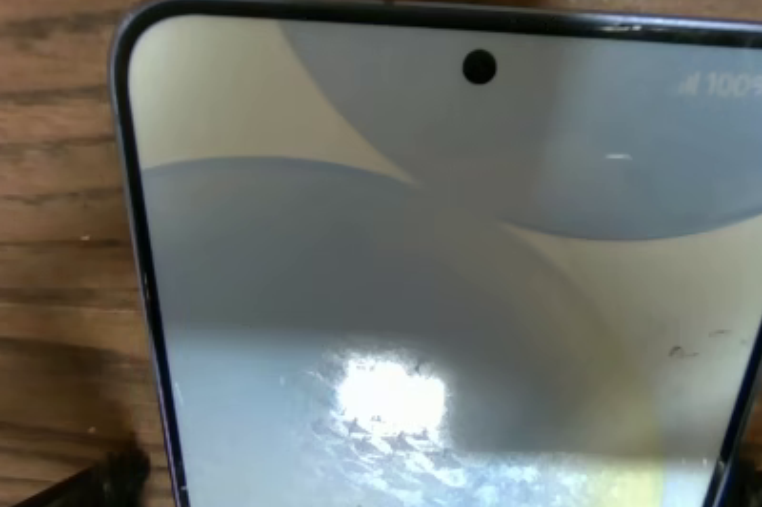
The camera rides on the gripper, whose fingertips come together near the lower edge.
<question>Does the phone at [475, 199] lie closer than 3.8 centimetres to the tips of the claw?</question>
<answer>no</answer>
